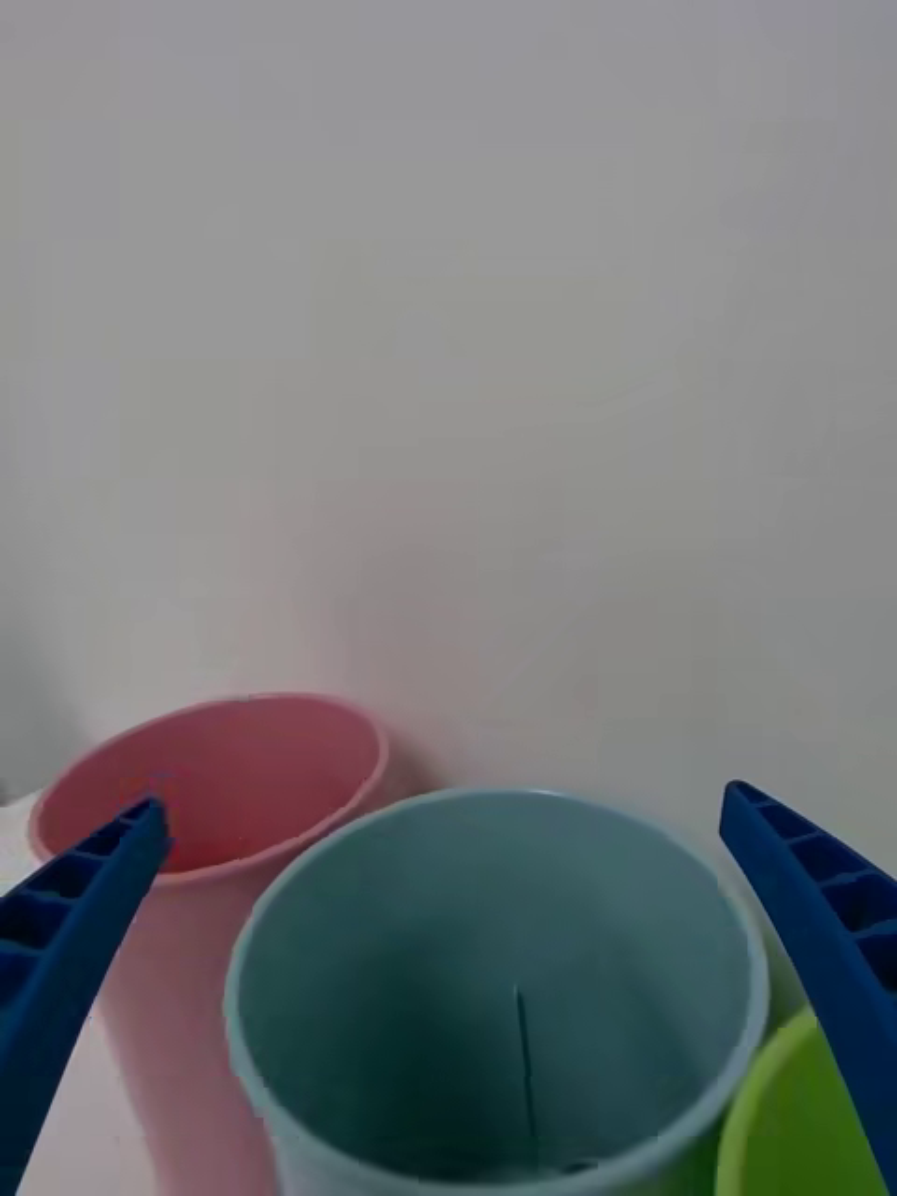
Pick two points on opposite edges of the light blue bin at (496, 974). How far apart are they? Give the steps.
Physical size ≈ 15.6 cm
Edges: (225, 993), (768, 993)
Apparent size = 768 - 225 = 543 px
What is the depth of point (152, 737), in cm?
40.5
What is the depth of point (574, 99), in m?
0.23
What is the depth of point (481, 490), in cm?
30.6
